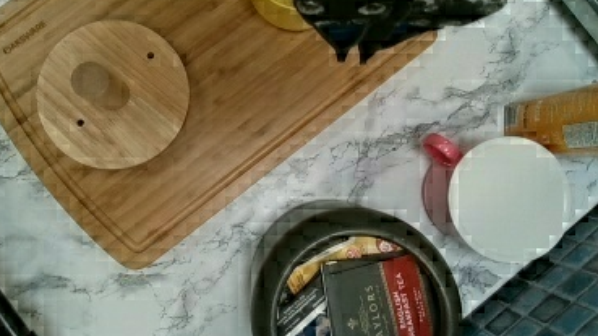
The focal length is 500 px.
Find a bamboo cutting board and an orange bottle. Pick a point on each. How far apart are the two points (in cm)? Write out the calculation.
Bamboo cutting board: at (239, 137), depth ≈ 50.1 cm
Orange bottle: at (555, 116), depth ≈ 44.7 cm
Gap across the image ≈ 28.5 cm
Depth gap = 50.1 − 44.7 = 5.4 cm
Distance = √(gap across the image² + depth gap²) = √(28.5² + 5.4²) = 29.0 cm
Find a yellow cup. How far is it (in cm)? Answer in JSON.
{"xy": [276, 7], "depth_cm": 43.9}
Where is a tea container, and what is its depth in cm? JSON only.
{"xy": [271, 250], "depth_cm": 39.3}
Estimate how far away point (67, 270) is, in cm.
50.3
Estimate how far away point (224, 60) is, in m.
0.51
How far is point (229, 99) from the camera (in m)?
0.50
